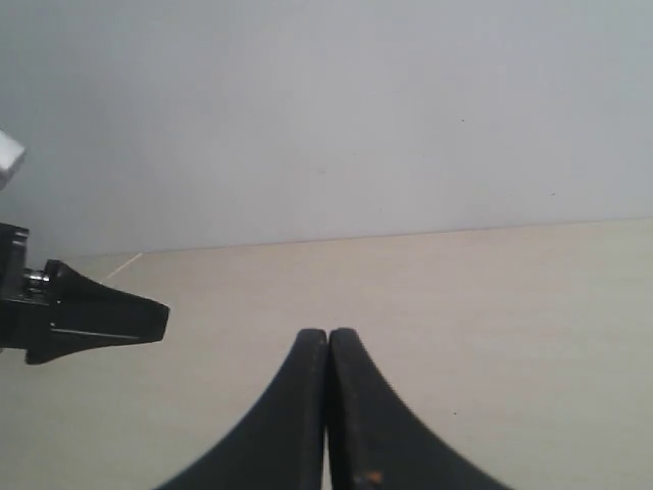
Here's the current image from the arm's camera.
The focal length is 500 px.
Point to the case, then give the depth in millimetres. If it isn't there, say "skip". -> skip
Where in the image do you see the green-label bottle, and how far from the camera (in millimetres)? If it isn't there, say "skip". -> skip
